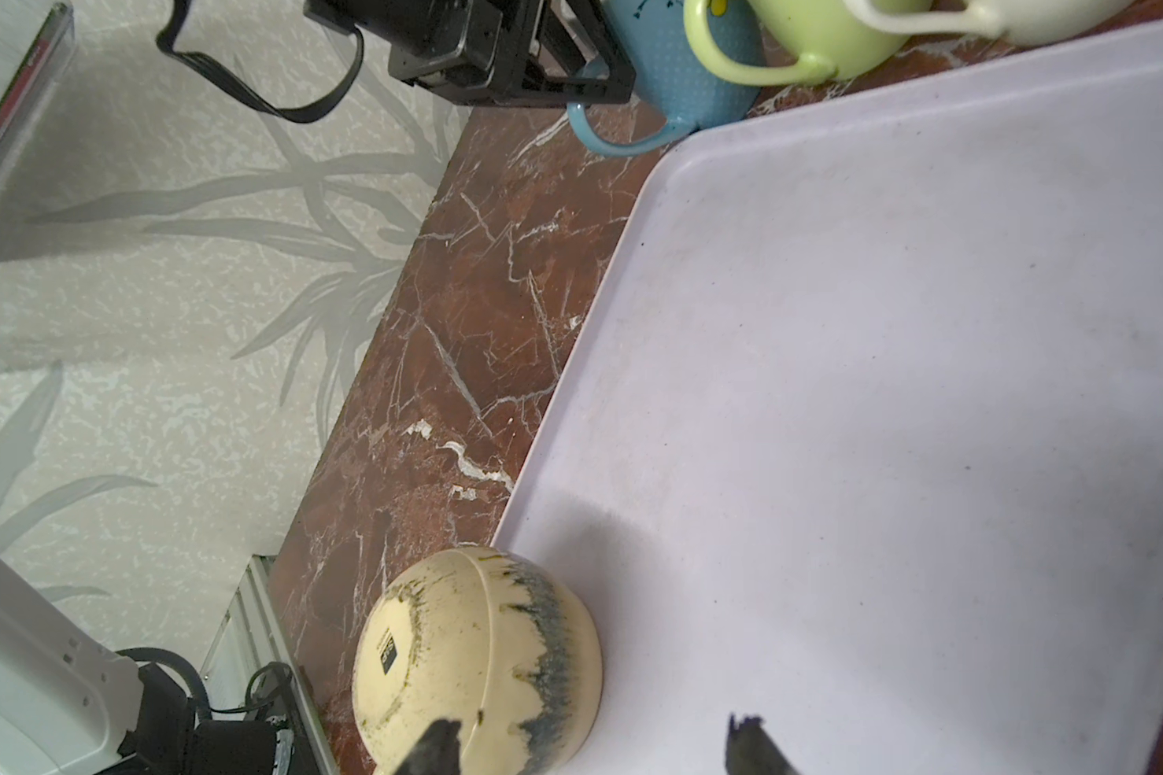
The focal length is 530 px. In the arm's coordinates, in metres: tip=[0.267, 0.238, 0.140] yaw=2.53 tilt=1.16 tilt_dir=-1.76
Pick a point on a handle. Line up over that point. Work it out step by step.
Handle: at (812, 71)
Where the gripper would land: (842, 751)
Offset right in the image ≈ 0.062 m (measured in the arm's xy plane; from this camera angle, the point appears left of the landing spot)
Offset up in the image ≈ 0.273 m
Image right, in the arm's axes = (cos(yaw), sin(yaw)) = (cos(2.53), sin(2.53)) = (-0.819, 0.574)
Image up, in the arm's axes = (-sin(yaw), cos(yaw)) = (-0.574, -0.819)
Move = offset right * image right + offset up * image up = 0.062 * (-0.819, 0.574) + 0.273 * (-0.574, -0.819) = (-0.207, -0.188) m
Goal = tip + move = (0.267, 0.238) + (-0.207, -0.188) = (0.060, 0.050) m
Distance to move = sqrt((-0.207)^2 + (-0.188)^2) = 0.280 m
Lined up to begin with (within 0.02 m)? 0.280 >= 0.02, so no
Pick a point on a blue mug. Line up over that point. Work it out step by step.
Blue mug: at (696, 100)
Where the gripper would land: (842, 751)
Offset right in the image ≈ 0.007 m (measured in the arm's xy plane; from this camera angle, the point appears left of the landing spot)
Offset up in the image ≈ 0.298 m
Image right, in the arm's axes = (cos(yaw), sin(yaw)) = (cos(2.53), sin(2.53)) = (-0.819, 0.574)
Image up, in the arm's axes = (-sin(yaw), cos(yaw)) = (-0.574, -0.819)
Move = offset right * image right + offset up * image up = 0.007 * (-0.819, 0.574) + 0.298 * (-0.574, -0.819) = (-0.177, -0.240) m
Goal = tip + move = (0.267, 0.238) + (-0.177, -0.240) = (0.090, -0.002) m
Distance to move = sqrt((-0.177)^2 + (-0.240)^2) = 0.298 m
Lined up to begin with (within 0.02 m)? 0.298 >= 0.02, so no
